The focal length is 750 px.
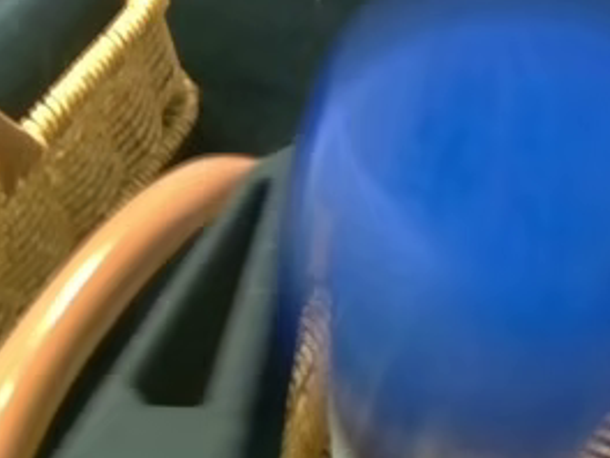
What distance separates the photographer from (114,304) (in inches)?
5.28

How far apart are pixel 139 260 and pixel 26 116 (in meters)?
0.132

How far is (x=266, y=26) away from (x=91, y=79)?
120 mm

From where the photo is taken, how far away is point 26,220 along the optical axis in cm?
23.9

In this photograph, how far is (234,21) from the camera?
13.49 inches

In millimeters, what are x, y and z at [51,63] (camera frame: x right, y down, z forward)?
(-80, -53, 253)

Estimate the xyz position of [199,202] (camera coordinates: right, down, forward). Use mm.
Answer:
(-19, -5, 144)

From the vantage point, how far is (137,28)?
0.250 m

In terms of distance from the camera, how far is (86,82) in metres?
0.239

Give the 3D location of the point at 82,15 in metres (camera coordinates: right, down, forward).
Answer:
(-0.072, -0.071, 0.259)

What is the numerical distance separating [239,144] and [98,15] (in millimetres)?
72

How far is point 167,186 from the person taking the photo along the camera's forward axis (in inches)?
5.70

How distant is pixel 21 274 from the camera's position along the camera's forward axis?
0.248 m

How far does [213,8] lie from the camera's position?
13.75 inches

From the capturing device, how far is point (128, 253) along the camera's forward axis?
0.135 m
